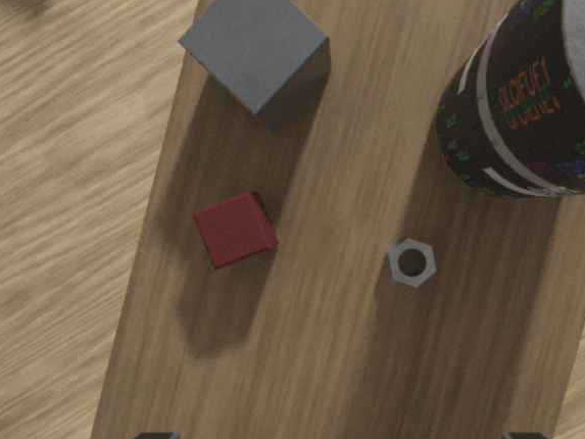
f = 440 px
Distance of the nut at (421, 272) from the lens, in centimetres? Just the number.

19.1

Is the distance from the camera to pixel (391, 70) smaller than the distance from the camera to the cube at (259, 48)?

No.

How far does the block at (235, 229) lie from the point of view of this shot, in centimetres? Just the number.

18.2

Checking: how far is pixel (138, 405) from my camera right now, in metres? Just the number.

0.215

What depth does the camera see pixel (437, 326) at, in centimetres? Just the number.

19.8

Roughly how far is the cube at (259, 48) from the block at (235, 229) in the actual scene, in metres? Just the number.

0.070

